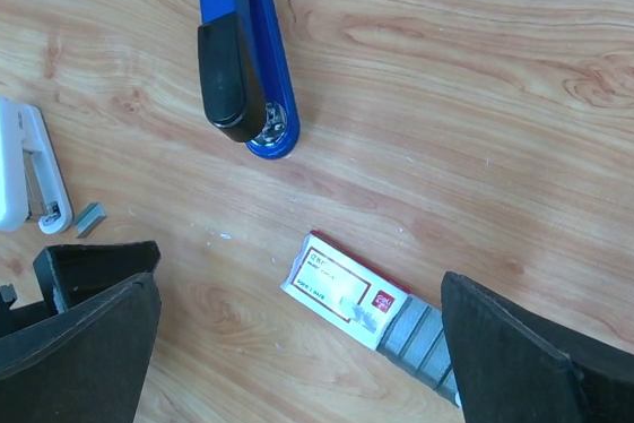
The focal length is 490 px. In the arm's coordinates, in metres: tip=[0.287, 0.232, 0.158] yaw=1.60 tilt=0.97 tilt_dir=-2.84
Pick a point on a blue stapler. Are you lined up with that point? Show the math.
Blue stapler: at (242, 61)
Where the gripper would land if lowered vertically: (381, 268)
Offset right in the image ≈ -0.059 m
Offset up in the image ≈ 0.110 m
Image right, in the arm's axes = (cos(yaw), sin(yaw)) = (cos(1.60), sin(1.60)) = (-0.029, 1.000)
Image up, in the arm's axes = (-sin(yaw), cos(yaw)) = (-1.000, -0.029)
Move = offset right * image right + offset up * image up = -0.059 * (-0.029, 1.000) + 0.110 * (-1.000, -0.029) = (-0.108, -0.062) m
Goal = tip + move = (0.287, 0.232) + (-0.108, -0.062) = (0.179, 0.170) m
Length of the move = sqrt((-0.108)^2 + (-0.062)^2) = 0.125 m
Lined up (within 0.02 m)? 0.125 >= 0.02, so no
